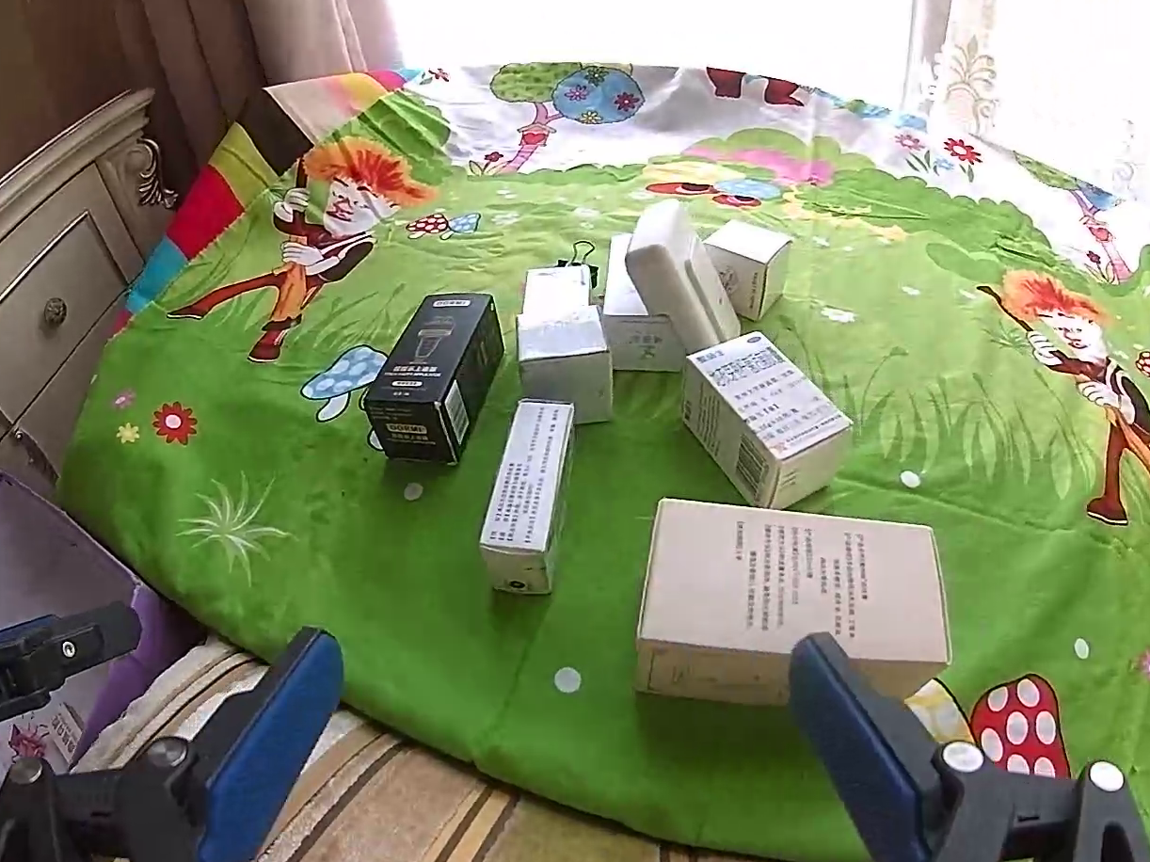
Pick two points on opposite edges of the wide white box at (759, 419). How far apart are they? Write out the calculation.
True size ≈ 7.9 cm
Opposite edges: (693, 353), (824, 485)
Size in the image = √((824 − 693)² + (485 − 353)²) = 186 px
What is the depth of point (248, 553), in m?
0.244
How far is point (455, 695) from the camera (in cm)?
19.7
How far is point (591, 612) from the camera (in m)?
0.217
